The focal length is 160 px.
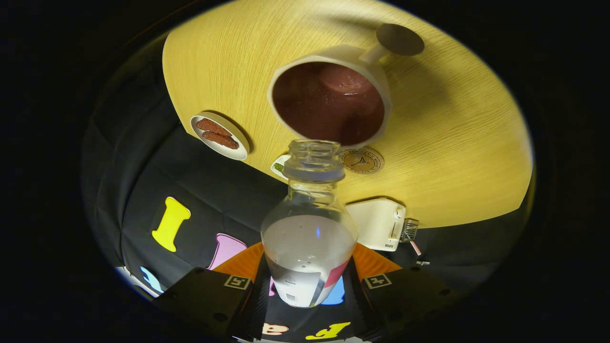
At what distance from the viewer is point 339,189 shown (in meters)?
0.495

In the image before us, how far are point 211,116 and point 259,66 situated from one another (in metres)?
0.204

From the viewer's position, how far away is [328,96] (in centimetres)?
16.0

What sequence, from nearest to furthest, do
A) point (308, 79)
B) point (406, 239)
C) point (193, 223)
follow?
1. point (308, 79)
2. point (406, 239)
3. point (193, 223)

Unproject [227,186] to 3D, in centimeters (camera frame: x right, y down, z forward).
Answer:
(-36.5, 4.6, 62.8)

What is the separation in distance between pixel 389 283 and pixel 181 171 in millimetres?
868

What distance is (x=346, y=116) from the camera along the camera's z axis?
15.2 cm

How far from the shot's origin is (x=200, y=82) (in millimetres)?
199

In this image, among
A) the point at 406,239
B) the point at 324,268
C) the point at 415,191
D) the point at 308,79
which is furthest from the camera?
the point at 406,239

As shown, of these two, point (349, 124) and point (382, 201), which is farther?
point (382, 201)

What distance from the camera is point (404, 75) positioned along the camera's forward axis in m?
0.113

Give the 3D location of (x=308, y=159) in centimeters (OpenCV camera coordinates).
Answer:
(0.0, -1.1, 8.2)

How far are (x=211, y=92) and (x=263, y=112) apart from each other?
138mm

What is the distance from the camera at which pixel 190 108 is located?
0.298m

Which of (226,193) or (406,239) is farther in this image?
(226,193)

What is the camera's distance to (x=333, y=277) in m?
0.086

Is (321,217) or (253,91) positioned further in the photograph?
(253,91)

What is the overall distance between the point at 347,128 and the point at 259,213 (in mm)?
598

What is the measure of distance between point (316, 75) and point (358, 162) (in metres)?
0.216

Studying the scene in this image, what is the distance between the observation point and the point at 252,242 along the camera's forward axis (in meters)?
0.591

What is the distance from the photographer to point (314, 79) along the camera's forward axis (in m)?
0.141

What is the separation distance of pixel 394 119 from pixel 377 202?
0.276 metres

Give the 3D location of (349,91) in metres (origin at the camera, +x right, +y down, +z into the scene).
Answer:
(0.048, -0.118, 0.156)
